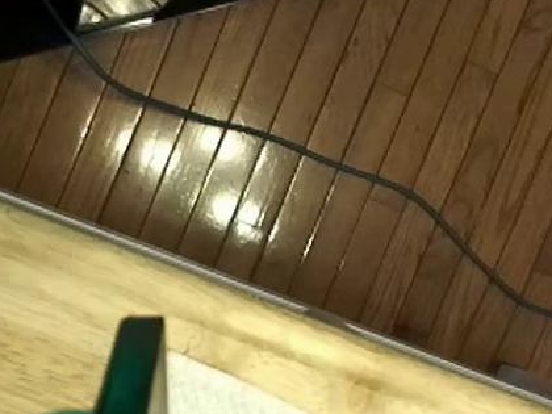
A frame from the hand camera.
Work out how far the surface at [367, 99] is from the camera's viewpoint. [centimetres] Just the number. 135
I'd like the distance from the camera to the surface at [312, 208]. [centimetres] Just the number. 134
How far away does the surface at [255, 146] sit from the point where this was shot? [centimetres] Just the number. 132
